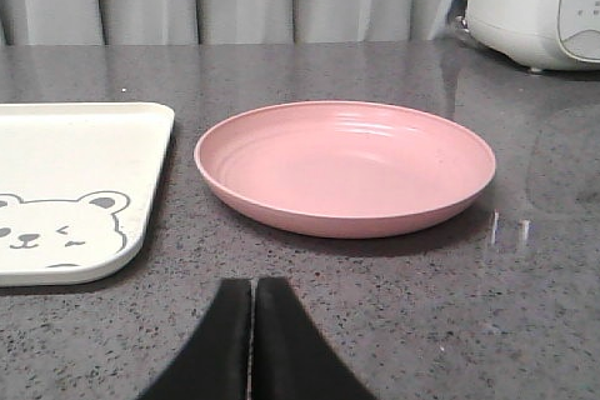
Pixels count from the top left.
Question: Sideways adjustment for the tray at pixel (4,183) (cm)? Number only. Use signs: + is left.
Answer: 17.1

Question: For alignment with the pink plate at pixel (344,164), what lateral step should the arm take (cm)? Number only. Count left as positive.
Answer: -6.8

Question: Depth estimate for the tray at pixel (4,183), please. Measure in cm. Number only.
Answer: 43.2

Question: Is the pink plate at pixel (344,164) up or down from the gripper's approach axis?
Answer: down

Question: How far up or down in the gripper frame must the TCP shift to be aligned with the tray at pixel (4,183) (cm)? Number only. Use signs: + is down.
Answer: 9.2

